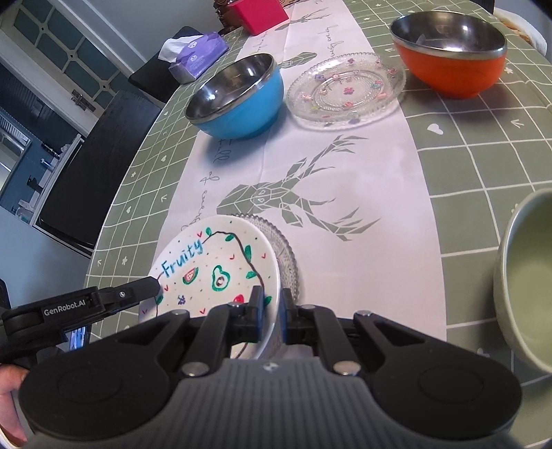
Q: Does the blue bowl near <238, 100> fall at a range of less than 300 mm from the camera?
A: yes
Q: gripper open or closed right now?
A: It looks closed, with the fingers pinching the edge of a plate.
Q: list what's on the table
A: Bowls, plates, a purple tissue box, a table runner
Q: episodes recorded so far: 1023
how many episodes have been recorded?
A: 1023 episodes
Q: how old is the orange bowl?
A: Can't tell the bowl's age from a photo.
